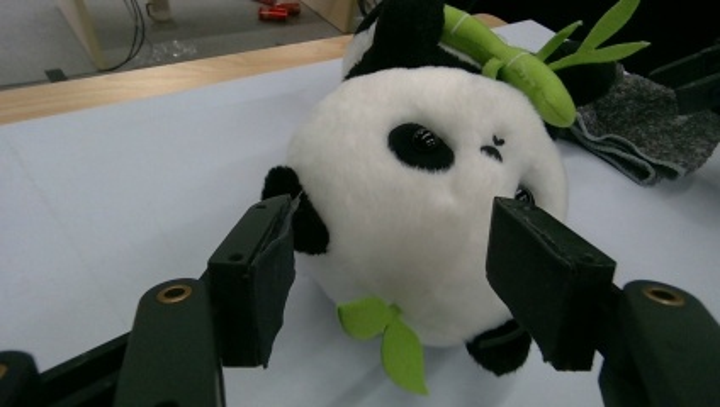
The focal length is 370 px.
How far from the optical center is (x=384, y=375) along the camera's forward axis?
179mm

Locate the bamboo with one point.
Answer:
(510, 68)

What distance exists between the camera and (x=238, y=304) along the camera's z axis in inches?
2.72

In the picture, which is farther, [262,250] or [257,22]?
[257,22]

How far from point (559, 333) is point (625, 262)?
0.253 meters

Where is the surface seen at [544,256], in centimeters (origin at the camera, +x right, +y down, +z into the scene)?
(3.8, 1.1, 7.4)

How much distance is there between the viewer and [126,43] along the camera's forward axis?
1380 millimetres

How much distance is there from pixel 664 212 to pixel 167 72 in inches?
18.12

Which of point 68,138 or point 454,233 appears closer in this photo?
point 454,233

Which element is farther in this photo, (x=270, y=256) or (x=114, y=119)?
(x=114, y=119)

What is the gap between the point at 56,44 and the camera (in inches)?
52.45

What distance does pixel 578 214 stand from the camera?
29.1cm

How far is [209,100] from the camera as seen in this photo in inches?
11.40

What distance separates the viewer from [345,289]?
148mm

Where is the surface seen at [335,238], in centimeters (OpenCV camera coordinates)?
(-0.9, 1.4, 14.1)

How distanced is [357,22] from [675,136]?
179.4 centimetres

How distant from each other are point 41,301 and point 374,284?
0.513ft

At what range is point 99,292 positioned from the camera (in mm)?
177
